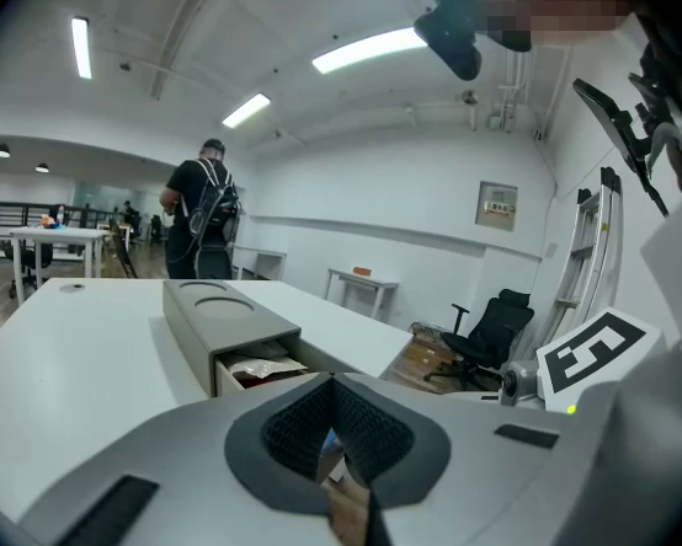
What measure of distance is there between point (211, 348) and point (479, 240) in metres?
2.504

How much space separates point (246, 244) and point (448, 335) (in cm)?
461.2

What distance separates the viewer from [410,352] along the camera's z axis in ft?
6.562

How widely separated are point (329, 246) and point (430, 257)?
1572 mm

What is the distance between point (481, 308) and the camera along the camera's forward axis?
1874 millimetres

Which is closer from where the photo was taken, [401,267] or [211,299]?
[211,299]

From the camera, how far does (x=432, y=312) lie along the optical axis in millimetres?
2231

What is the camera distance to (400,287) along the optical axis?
97.07 inches

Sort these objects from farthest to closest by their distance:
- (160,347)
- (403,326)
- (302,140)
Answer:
1. (302,140)
2. (403,326)
3. (160,347)

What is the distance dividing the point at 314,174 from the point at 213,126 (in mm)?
2602

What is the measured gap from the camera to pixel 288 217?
352.4 centimetres

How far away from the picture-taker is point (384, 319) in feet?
8.397

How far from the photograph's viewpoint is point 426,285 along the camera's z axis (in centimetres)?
229.2

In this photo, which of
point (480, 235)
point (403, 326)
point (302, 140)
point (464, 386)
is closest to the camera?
point (464, 386)

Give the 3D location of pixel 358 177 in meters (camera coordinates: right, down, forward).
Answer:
(0.285, -1.480, 2.732)

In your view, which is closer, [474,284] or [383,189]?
[474,284]

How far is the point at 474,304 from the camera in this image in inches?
75.86

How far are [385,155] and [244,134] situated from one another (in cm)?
323.0

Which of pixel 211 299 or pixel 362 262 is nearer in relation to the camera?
pixel 211 299

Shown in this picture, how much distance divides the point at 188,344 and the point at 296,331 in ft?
0.413

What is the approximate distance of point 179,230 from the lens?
0.927m

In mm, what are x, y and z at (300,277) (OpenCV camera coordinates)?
(-737, 77, 3386)

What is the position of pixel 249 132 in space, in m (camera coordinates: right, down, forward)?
(-1.938, -3.098, 3.259)
